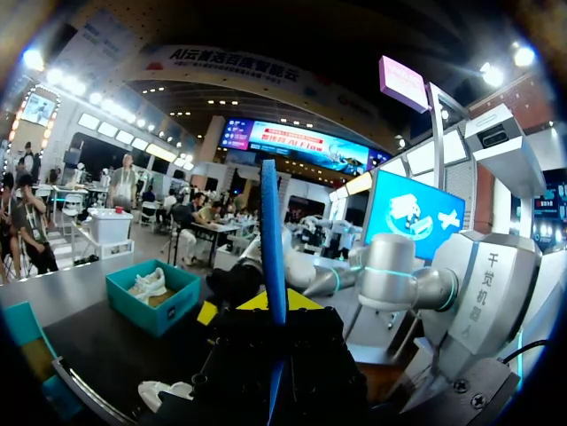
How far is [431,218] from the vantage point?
1.296 metres

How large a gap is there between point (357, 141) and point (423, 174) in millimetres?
3359

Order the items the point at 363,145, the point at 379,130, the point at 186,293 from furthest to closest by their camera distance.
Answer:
the point at 363,145, the point at 379,130, the point at 186,293

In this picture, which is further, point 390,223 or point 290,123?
point 290,123

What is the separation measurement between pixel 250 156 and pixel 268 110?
5.770ft

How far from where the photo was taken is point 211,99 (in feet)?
16.687

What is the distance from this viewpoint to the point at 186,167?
6066 millimetres

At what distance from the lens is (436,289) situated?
33.2 centimetres

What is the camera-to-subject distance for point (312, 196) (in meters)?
5.960

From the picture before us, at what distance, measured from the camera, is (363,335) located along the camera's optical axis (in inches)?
74.17

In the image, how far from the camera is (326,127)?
5542mm

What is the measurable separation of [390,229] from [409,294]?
4.060 ft

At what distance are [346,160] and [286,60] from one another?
145.48 inches

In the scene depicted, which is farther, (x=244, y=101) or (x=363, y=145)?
(x=363, y=145)

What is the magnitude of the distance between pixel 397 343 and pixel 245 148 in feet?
21.704

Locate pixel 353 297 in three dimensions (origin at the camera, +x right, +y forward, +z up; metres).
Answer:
(1.366, 3.199, -1.546)

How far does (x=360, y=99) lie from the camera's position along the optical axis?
4.271 meters

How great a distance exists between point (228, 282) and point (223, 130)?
22.715 feet

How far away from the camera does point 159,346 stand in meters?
0.425

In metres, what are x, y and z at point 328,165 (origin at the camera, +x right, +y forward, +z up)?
(1.521, 5.900, 1.706)

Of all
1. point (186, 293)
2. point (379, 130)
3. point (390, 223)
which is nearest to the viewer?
point (186, 293)

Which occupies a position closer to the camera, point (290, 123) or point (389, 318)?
point (389, 318)

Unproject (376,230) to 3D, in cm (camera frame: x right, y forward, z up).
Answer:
(79.8, 143.6, -10.9)
